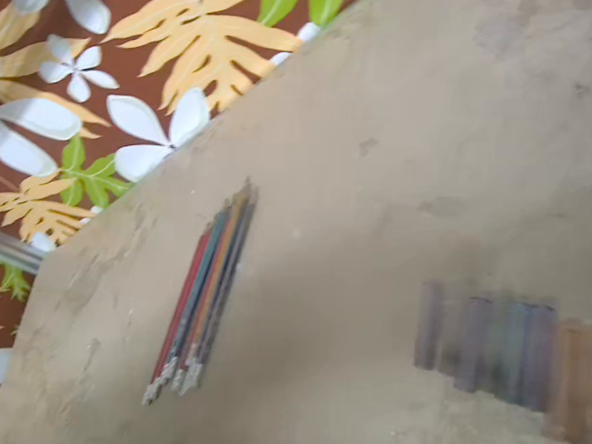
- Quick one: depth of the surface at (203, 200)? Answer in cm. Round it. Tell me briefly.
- The surface at (203, 200) lies at roughly 52 cm from the camera.
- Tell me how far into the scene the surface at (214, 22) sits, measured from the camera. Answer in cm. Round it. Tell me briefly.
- Relative to the camera, the surface at (214, 22) sits at a depth of 54 cm.
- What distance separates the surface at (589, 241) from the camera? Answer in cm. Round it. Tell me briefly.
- The camera is separated from the surface at (589, 241) by 24 cm.
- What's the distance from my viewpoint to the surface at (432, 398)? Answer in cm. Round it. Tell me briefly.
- The camera sees the surface at (432, 398) at a depth of 26 cm.
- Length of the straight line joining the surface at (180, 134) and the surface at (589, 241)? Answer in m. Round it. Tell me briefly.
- Measured point to point, the surface at (180, 134) and the surface at (589, 241) are 0.55 m apart.
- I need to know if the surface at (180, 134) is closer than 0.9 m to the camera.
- yep
